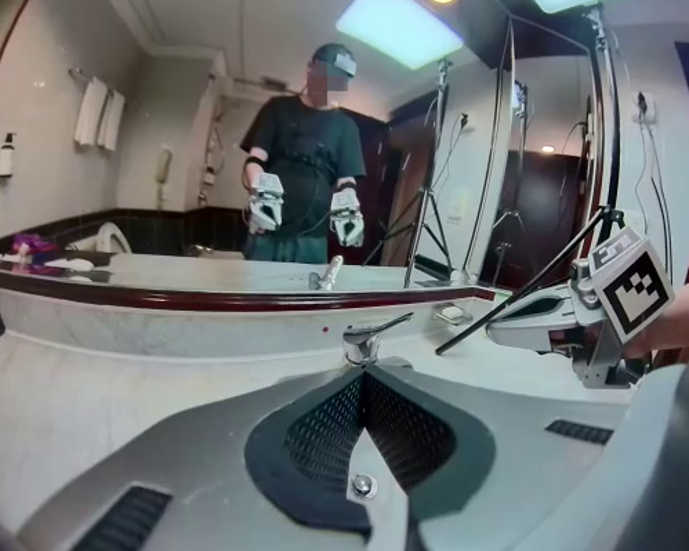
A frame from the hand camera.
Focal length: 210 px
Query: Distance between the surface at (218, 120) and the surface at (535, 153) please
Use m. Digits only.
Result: 2.38
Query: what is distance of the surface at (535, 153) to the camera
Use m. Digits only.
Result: 0.58
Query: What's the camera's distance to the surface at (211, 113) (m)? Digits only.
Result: 1.22
